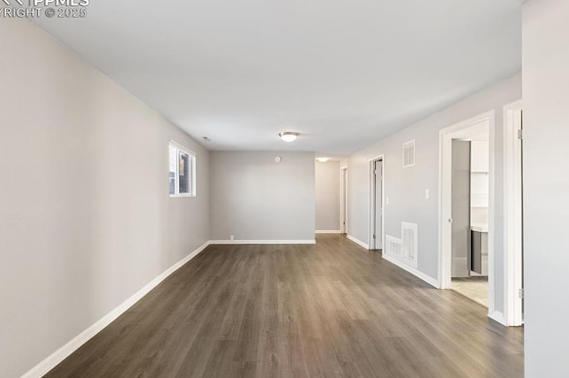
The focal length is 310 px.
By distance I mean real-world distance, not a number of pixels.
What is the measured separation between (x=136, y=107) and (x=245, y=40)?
1.99 metres

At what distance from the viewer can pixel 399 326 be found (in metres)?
2.97

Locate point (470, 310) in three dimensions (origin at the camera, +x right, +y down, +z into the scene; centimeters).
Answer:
(205, 134, 339)

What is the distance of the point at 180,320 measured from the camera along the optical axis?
3065 millimetres

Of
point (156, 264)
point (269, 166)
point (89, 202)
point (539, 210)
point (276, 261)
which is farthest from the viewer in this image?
point (269, 166)

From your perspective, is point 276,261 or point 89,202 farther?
point 276,261

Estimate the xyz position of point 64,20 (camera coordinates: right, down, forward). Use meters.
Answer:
(-1.45, -1.11, 2.00)

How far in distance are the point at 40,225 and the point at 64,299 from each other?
63 centimetres

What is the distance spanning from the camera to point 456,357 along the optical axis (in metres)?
2.40

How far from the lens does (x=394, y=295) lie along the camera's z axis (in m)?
3.92

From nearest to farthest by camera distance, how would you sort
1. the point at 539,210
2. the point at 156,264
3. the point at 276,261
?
the point at 539,210, the point at 156,264, the point at 276,261

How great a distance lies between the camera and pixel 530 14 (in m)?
1.83

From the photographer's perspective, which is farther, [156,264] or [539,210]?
[156,264]

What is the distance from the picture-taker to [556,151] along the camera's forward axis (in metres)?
1.65

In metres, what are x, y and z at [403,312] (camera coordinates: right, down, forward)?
(1.29, 1.34, 3.32)

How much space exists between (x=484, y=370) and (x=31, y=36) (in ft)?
12.8

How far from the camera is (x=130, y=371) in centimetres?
217

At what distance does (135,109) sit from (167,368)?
278 centimetres

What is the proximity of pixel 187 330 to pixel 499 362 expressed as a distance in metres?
2.59

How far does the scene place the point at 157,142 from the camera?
169 inches

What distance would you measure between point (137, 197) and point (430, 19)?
133 inches

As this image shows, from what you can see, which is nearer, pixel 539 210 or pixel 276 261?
pixel 539 210

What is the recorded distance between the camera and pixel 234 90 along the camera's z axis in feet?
10.9
